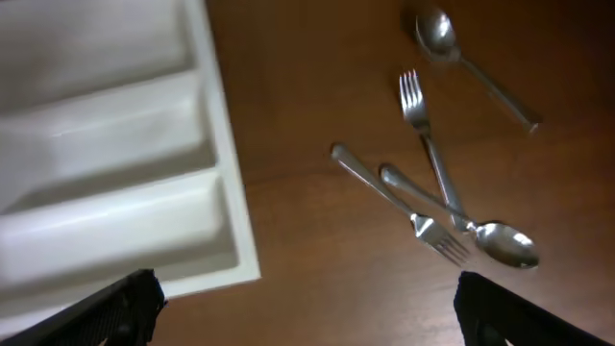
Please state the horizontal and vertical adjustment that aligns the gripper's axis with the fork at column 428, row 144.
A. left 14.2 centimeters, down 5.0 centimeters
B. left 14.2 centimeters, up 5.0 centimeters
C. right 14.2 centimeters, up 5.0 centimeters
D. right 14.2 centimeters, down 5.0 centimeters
D. right 14.2 centimeters, down 5.0 centimeters
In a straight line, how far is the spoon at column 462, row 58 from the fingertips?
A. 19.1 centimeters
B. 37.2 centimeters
B. 37.2 centimeters
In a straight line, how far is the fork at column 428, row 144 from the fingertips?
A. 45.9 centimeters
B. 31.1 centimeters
B. 31.1 centimeters
